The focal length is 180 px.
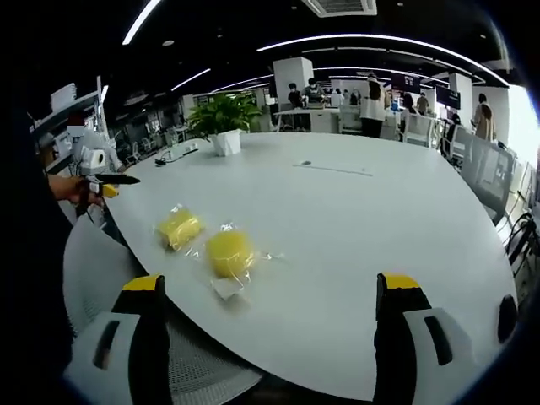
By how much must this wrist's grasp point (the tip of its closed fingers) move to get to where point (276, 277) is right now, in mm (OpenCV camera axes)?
(-3, 67, 131)

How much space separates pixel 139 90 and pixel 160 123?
152.7cm

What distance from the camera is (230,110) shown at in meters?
0.762

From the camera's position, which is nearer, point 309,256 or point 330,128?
point 309,256

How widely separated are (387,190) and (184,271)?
0.531m

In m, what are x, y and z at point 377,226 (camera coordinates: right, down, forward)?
(0.218, 0.057, 0.315)

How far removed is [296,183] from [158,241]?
41.2cm

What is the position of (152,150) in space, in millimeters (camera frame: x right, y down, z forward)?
(-4070, -1648, 4947)

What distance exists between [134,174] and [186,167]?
0.592m

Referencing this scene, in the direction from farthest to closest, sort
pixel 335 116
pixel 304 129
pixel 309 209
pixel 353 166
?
1. pixel 304 129
2. pixel 335 116
3. pixel 353 166
4. pixel 309 209

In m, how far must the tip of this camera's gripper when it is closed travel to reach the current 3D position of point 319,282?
0.145

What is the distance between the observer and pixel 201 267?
28.9cm

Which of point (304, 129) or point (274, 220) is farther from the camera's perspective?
point (304, 129)

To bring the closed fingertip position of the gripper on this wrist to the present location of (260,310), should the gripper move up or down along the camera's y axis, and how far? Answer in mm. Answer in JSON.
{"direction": "down", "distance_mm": 100}

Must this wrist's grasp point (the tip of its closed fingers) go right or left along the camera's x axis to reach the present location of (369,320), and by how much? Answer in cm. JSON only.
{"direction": "right", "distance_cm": 11.9}

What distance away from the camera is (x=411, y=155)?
0.631 metres

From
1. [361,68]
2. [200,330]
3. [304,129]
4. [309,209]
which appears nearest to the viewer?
[200,330]

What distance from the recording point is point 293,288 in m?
0.237

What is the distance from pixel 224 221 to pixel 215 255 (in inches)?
5.87

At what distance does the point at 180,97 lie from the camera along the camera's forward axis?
5137 millimetres

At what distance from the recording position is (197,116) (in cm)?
75.5

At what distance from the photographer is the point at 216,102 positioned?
73.0 cm

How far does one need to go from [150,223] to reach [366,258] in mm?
547

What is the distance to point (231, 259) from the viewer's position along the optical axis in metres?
0.252

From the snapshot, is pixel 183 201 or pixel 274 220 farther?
pixel 183 201

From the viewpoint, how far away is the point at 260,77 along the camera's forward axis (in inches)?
203.21

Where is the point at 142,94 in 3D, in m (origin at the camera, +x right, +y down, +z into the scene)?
(-4.334, -3.518, 4.003)
